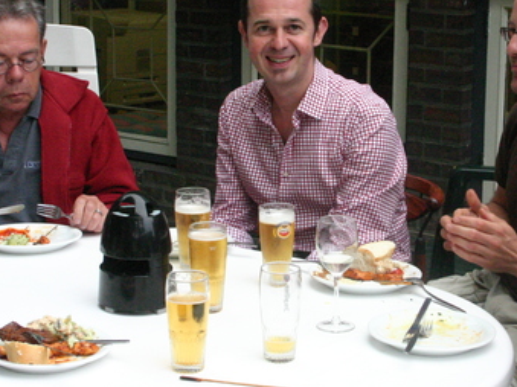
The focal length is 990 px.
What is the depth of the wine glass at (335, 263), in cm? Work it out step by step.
Opposite edges: (337, 214), (337, 333)
True size ~ 24.9 cm
Apparent size = 333 - 214 = 119 px
Distance = focal length * true size / apparent size = 990 * 24.9 / 119 = 207.2 cm
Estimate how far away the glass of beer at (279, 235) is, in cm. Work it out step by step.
Opposite edges: (276, 202), (276, 261)
True size ~ 13.3 cm
Apparent size = 261 - 202 = 59 px
Distance = focal length * true size / apparent size = 990 * 13.3 / 59 = 223.2 cm
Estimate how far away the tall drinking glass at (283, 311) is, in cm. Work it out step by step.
Opposite edges: (281, 261), (277, 362)
True size ~ 18.5 cm
Apparent size = sqrt((281 - 277)**2 + (362 - 261)**2) = 101 px
Distance = focal length * true size / apparent size = 990 * 18.5 / 101 = 181.3 cm
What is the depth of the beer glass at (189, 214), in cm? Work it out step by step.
Opposite edges: (189, 186), (189, 268)
True size ~ 18.2 cm
Apparent size = 268 - 186 = 82 px
Distance = focal length * true size / apparent size = 990 * 18.2 / 82 = 219.7 cm
